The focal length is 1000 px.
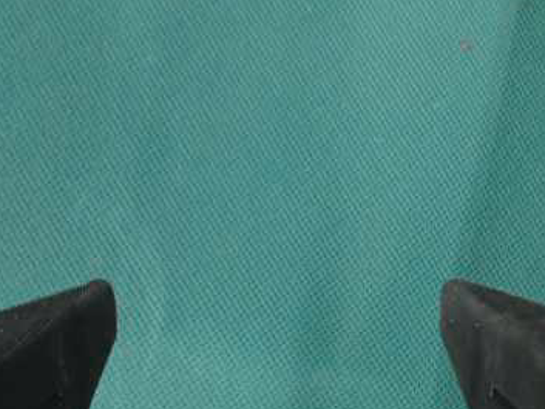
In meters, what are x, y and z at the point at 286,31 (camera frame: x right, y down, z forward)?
(0.004, -0.044, 0.260)

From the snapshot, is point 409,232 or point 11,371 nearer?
point 11,371

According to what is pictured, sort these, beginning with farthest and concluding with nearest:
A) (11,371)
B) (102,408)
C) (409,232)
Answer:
(409,232)
(102,408)
(11,371)

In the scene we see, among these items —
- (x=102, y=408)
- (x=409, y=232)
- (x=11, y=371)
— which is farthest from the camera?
(x=409, y=232)

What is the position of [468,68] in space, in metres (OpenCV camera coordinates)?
(0.052, -0.036, 0.267)

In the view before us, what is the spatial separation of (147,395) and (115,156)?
58 millimetres

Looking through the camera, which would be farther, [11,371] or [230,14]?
[230,14]

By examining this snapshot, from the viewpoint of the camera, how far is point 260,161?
0.825 feet

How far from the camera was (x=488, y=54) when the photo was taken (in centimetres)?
26.9

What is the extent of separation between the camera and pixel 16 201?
23.8 centimetres

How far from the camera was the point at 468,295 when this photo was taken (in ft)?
0.465

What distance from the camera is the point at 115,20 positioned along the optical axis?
0.252 meters

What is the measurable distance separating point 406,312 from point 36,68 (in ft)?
0.357

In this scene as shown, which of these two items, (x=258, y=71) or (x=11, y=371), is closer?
(x=11, y=371)

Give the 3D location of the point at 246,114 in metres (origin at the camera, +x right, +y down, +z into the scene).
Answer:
(-0.007, -0.022, 0.253)

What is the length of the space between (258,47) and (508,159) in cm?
7.1

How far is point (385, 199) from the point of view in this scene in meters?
0.255

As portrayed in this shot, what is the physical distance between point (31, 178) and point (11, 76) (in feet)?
0.083

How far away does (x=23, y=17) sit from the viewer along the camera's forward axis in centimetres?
24.8

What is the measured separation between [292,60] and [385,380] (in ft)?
0.276

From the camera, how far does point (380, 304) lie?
24.9 cm

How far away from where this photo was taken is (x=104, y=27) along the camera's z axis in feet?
0.824
